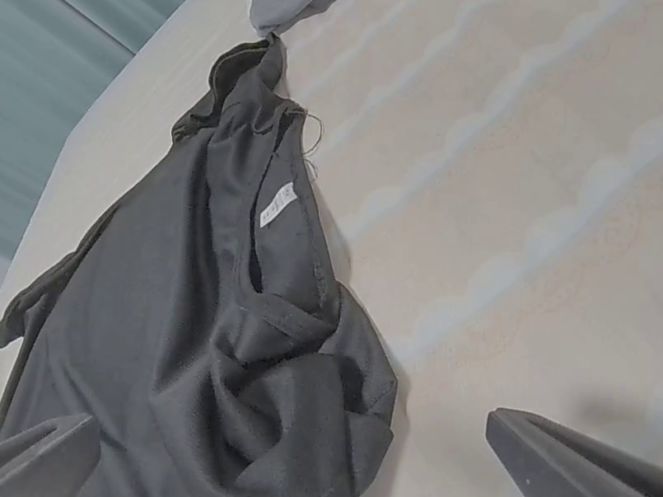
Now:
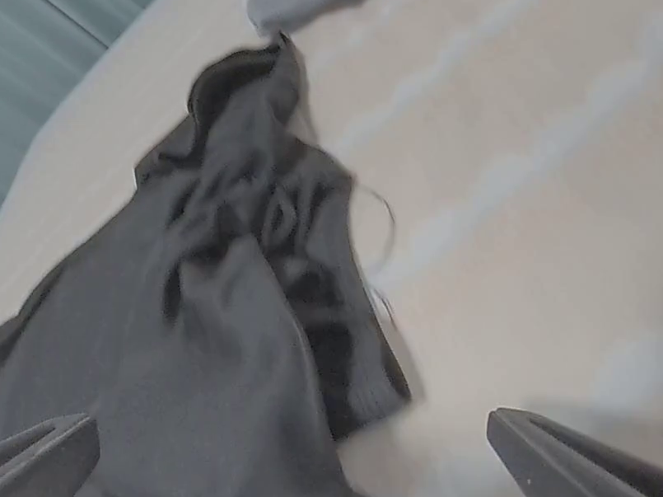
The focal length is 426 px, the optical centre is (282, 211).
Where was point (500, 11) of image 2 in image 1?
[395, 10]
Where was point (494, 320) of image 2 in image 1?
[362, 161]
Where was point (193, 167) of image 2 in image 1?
[213, 125]
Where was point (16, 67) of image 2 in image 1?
[48, 72]
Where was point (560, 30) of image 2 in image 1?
[421, 18]
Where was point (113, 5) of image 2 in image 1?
[136, 14]
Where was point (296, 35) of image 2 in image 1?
[282, 33]
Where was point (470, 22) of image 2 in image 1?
[378, 18]
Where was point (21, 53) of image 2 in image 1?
[52, 59]
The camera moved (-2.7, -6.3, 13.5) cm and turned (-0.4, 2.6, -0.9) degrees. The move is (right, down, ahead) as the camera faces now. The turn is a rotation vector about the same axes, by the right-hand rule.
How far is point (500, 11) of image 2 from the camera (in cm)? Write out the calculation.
Same point in image 1: (395, 10)
Lens distortion: too large to triangulate
Depth by eye ≈ 17.9 cm
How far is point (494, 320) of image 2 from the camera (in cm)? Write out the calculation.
Same point in image 1: (362, 161)
Lens distortion: too large to triangulate
Depth by eye ≈ 11.8 cm
